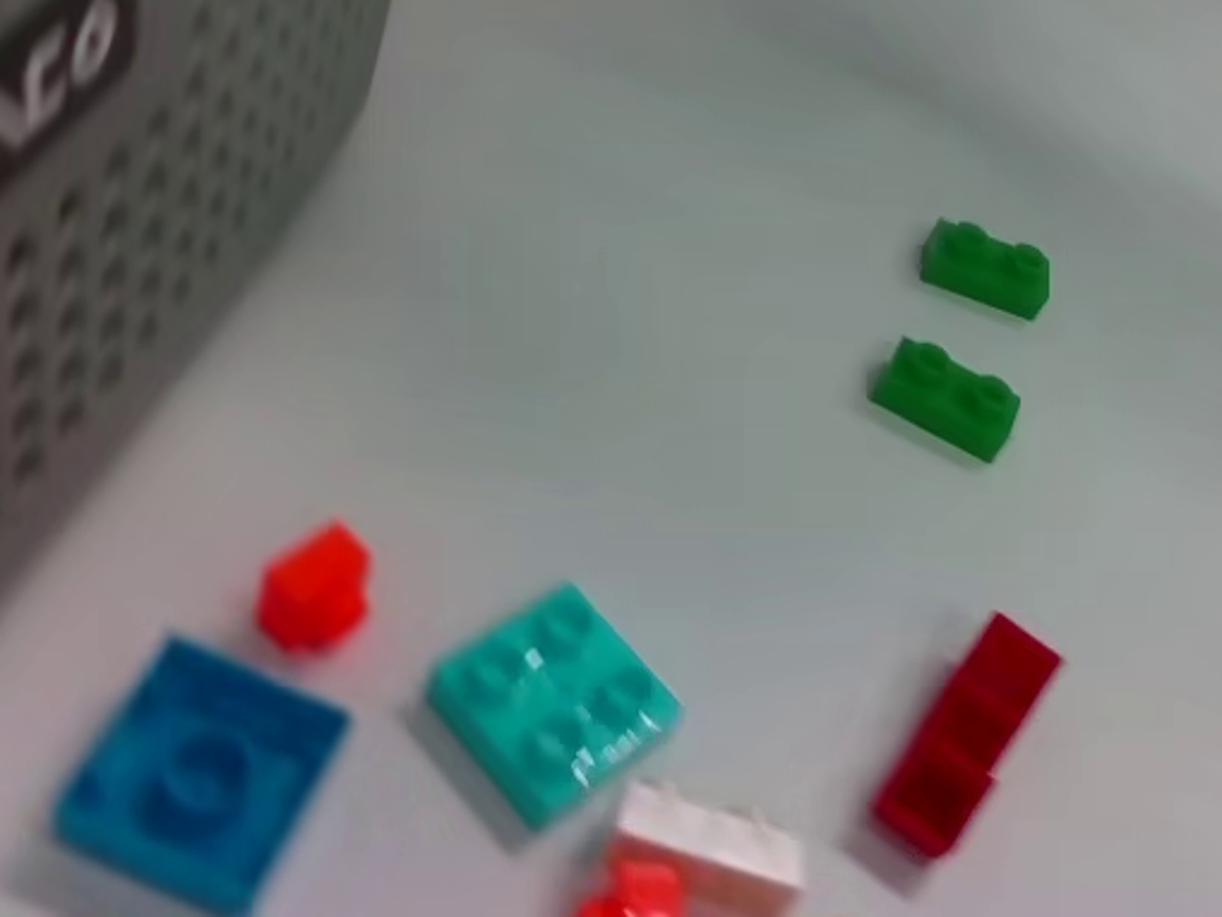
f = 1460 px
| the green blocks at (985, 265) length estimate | 3.4 centimetres |
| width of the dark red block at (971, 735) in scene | 1.7 centimetres |
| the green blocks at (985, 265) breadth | 1.8 centimetres |
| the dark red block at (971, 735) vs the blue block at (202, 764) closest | The blue block |
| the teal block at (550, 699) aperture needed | 3.3 centimetres |
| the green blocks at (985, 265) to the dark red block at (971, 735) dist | 13.8 centimetres |
